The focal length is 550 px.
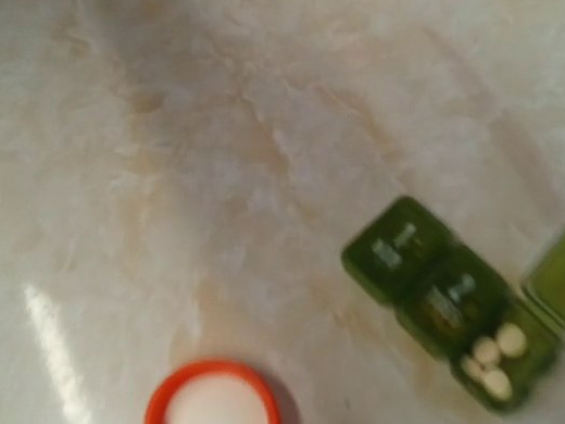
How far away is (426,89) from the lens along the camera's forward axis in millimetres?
277

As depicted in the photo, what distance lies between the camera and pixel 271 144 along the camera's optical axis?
266 mm

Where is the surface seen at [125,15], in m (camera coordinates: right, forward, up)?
(-0.093, 0.309, 0.116)

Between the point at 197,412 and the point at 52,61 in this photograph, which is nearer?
the point at 197,412

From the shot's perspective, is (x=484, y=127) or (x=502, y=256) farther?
(x=484, y=127)

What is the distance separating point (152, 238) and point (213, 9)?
14.4 centimetres

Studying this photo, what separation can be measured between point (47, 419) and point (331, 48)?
0.23 meters

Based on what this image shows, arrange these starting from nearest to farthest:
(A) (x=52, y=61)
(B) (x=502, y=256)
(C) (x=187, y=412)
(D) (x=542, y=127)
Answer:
(C) (x=187, y=412)
(B) (x=502, y=256)
(D) (x=542, y=127)
(A) (x=52, y=61)

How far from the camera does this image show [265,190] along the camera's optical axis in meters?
0.26

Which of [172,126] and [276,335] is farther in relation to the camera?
[172,126]

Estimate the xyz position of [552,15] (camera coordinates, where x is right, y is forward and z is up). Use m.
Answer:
(0.160, 0.298, 0.115)

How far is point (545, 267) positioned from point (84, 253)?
199 mm

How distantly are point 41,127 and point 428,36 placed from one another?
0.706 feet

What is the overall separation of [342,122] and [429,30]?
8.1 centimetres

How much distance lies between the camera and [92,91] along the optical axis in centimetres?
28.6

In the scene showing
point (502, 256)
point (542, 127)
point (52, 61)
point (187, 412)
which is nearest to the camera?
point (187, 412)

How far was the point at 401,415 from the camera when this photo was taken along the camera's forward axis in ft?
0.69

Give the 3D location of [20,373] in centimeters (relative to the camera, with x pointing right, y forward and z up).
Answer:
(-11.4, 22.2, -7.1)

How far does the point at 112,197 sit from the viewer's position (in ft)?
0.84

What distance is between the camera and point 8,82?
0.959 ft

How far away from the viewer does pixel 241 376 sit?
213mm

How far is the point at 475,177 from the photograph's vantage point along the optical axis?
25.4 cm

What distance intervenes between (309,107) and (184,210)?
0.08 meters
